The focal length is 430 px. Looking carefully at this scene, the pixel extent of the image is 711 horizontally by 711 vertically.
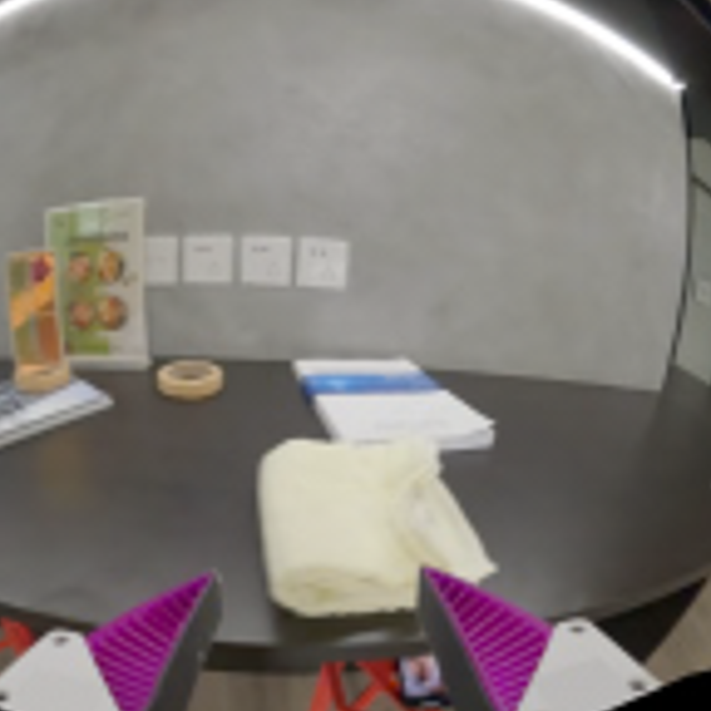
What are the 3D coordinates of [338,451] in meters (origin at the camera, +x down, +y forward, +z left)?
(0.090, 0.401, 0.016)

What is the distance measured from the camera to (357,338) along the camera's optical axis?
82.4 cm

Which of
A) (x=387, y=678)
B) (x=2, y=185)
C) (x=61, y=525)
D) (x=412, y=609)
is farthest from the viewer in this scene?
(x=2, y=185)

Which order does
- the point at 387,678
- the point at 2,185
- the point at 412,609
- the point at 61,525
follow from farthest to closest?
the point at 2,185
the point at 387,678
the point at 61,525
the point at 412,609

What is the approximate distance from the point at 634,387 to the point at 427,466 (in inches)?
34.93

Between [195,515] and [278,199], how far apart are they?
56.4cm

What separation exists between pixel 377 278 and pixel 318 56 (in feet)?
1.48

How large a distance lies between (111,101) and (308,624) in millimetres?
878

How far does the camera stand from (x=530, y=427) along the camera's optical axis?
25.23 inches

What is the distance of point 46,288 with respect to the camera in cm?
54.5

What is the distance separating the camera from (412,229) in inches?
30.78

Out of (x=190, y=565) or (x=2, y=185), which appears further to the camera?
(x=2, y=185)

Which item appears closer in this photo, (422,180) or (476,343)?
(422,180)

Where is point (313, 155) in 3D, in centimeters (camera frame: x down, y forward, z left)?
(-36.2, 71.6, 6.6)

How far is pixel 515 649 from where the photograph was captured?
87 mm

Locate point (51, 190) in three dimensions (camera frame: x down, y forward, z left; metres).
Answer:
(-0.347, 0.637, 0.568)

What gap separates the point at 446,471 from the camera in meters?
0.49

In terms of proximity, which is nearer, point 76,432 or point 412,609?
point 412,609

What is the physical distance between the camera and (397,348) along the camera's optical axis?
2.761 feet

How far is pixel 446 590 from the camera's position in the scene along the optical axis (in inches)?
5.00

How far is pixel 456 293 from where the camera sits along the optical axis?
830 mm

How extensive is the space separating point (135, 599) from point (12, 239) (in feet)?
2.58

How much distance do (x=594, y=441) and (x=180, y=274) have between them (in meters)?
0.77
